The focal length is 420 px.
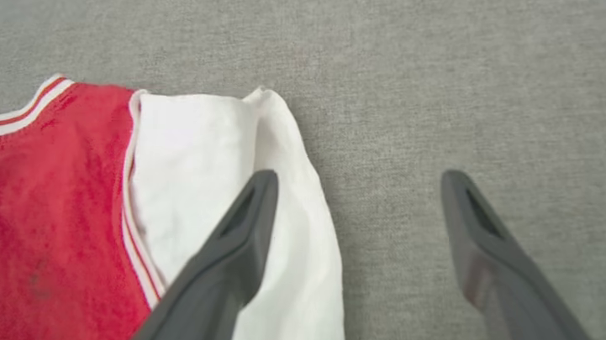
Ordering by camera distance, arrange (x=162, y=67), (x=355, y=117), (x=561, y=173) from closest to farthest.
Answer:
(x=561, y=173) < (x=355, y=117) < (x=162, y=67)

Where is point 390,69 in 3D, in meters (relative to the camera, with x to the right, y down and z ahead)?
(0.041, -0.048, 0.189)

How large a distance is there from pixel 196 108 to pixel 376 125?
7.7cm

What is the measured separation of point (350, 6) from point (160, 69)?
106 millimetres

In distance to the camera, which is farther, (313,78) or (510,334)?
(313,78)

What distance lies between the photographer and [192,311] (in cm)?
7.4

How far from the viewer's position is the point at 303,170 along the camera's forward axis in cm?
17.1

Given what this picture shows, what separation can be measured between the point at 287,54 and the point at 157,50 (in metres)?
0.076

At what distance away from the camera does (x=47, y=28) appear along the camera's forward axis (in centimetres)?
26.8

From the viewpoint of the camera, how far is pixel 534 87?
167 mm

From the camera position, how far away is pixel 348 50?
0.650ft

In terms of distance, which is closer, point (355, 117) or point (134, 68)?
point (355, 117)

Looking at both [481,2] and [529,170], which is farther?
[481,2]

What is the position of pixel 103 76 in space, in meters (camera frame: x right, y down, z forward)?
(-0.109, -0.052, 0.236)

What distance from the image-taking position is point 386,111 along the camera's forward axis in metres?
0.182

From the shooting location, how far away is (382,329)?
0.157 m

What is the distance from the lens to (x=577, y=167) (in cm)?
15.2

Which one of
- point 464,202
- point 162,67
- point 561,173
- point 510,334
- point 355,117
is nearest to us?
point 510,334

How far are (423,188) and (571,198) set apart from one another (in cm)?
5.8

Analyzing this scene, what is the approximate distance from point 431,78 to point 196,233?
0.120 m

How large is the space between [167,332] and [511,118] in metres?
0.154

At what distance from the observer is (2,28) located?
0.282 meters

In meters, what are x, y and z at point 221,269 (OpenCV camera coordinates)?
(-0.016, 0.019, 0.082)
